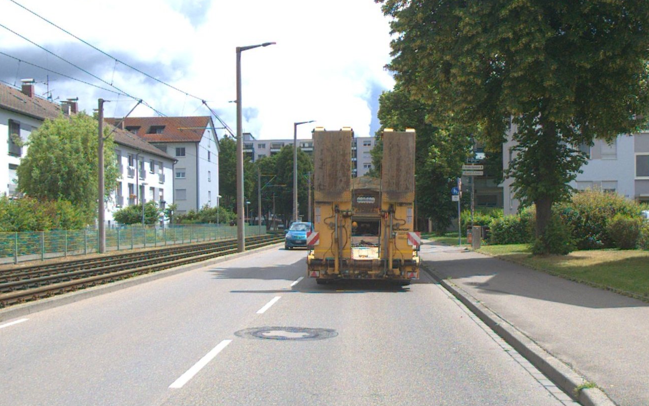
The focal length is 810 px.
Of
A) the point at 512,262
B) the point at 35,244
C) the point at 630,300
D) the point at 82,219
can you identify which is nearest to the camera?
the point at 630,300

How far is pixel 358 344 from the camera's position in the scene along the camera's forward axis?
10.1m

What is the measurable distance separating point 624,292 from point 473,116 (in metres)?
15.0

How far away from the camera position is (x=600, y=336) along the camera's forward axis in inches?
390

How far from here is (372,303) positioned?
15.2 meters

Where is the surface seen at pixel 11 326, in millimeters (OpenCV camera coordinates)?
(-4391, 1657, 11541)

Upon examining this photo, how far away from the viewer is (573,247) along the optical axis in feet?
104

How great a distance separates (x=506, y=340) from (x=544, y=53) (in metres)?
15.1

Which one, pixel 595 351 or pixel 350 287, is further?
pixel 350 287

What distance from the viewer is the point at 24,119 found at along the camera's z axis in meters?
55.6

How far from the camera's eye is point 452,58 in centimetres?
2437

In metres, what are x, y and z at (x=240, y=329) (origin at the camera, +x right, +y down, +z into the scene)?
(-1.18, 1.69, 11.46)

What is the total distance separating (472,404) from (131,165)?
246 feet

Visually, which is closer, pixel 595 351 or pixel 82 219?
pixel 595 351

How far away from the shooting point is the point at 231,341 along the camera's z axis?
10.4 m

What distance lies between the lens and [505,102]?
24.4m

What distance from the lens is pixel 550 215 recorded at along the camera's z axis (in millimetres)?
26944

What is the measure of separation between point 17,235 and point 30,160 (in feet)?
62.7

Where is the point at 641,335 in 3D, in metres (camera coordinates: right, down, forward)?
(3.89, 1.54, 9.81)

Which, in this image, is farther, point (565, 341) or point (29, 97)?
point (29, 97)

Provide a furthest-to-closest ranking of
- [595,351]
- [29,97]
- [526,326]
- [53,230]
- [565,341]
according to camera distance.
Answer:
[29,97], [53,230], [526,326], [565,341], [595,351]

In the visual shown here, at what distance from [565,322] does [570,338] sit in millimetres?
1553

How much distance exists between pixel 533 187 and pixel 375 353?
734 inches
